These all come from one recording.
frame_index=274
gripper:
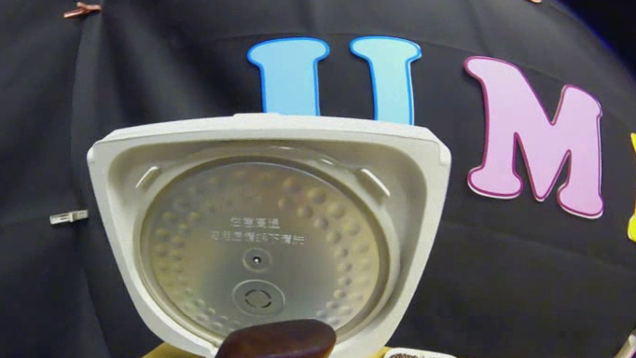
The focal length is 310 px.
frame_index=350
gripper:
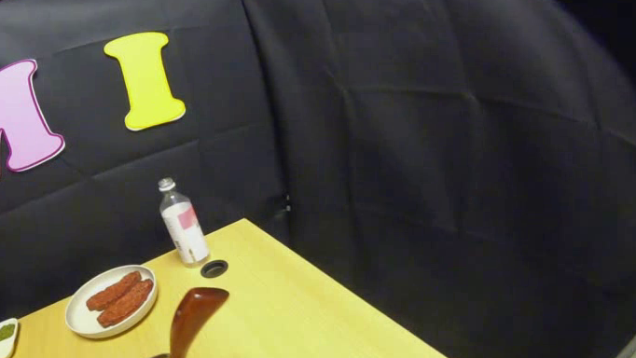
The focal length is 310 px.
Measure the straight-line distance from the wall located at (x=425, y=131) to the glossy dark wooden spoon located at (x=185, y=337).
25 in

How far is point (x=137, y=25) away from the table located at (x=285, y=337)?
34 in

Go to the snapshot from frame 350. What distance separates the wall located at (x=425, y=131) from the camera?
26 in

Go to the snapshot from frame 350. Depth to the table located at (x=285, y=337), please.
13 in

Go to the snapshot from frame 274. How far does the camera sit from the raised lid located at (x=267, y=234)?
8 in

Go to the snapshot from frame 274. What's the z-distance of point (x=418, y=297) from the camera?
22 in

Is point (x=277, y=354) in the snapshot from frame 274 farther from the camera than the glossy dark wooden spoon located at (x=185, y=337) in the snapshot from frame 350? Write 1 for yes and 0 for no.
0

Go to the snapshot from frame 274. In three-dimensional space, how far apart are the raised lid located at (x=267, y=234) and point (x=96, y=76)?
22 in

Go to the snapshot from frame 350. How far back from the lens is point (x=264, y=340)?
13 in

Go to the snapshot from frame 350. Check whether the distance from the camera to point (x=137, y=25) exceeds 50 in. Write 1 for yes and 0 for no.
0

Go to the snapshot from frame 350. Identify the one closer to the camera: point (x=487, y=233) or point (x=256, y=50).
Point (x=487, y=233)

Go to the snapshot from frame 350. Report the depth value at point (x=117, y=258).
24 in

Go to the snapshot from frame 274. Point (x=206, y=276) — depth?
8 in

